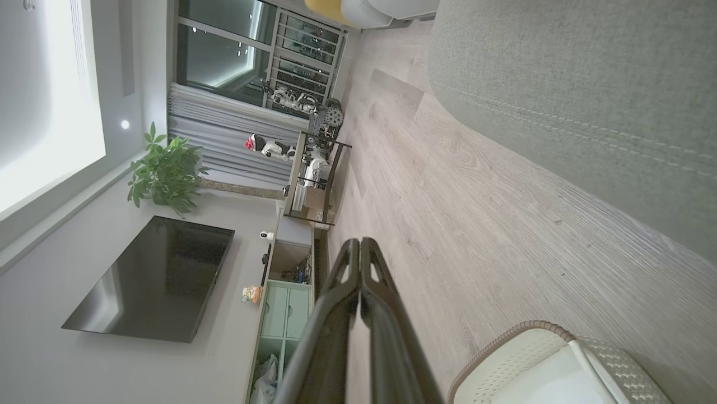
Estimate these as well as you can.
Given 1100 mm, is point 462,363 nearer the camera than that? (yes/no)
Yes
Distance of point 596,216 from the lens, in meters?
I'd say 0.465 m.
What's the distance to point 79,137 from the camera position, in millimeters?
Around 2902 mm.
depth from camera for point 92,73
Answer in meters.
It's about 2.744 m away.
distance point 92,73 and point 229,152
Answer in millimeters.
1543 mm
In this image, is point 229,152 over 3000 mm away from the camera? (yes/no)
Yes
